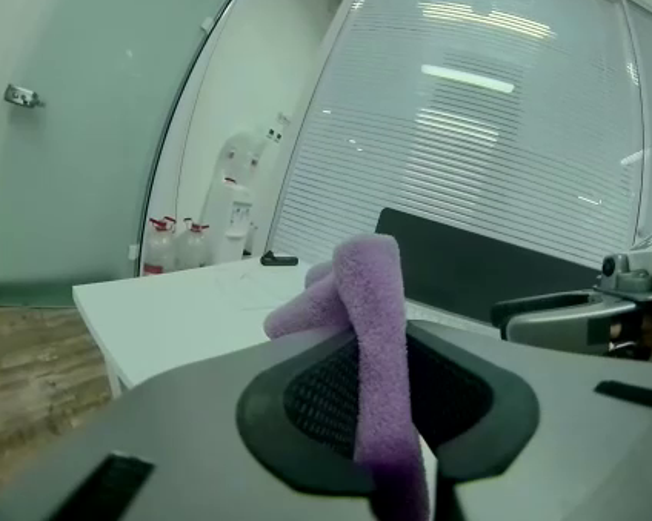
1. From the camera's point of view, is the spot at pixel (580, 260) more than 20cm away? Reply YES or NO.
YES.
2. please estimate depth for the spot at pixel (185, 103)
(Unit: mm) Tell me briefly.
From the viewpoint of this photo, the spot at pixel (185, 103) is 1375mm away.
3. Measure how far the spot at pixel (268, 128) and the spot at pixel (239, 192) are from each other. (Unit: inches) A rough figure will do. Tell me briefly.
Going straight from the spot at pixel (268, 128) to the spot at pixel (239, 192) covers 32in.
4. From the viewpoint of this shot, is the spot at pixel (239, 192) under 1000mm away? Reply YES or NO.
NO.
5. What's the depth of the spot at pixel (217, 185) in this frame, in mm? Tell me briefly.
The spot at pixel (217, 185) appears at a camera distance of 1945mm.
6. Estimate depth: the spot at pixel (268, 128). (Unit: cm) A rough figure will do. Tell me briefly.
From the lens, the spot at pixel (268, 128) is about 220cm away.
